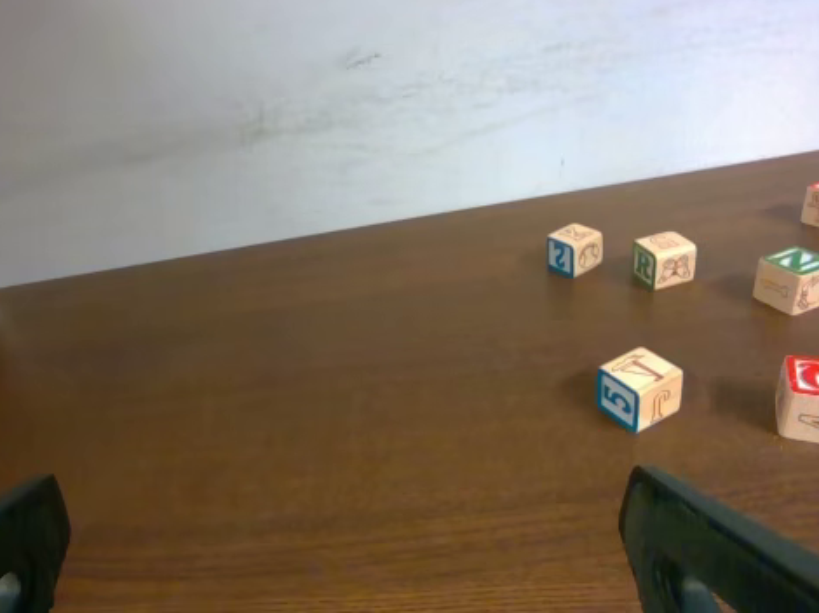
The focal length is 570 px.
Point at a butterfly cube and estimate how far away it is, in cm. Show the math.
Position in the image: (797, 272)
Edges: (785, 310), (805, 249)
Span in pixels = √((805 - 785)² + (310 - 249)²) = 64 px
Physical span ≈ 4.2 cm
Distance = focal length · physical span / span in pixels = 570 · 4.2 / 64 = 37.4 cm
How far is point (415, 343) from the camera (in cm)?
42.0
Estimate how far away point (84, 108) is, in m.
0.587
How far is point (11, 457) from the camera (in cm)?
40.7
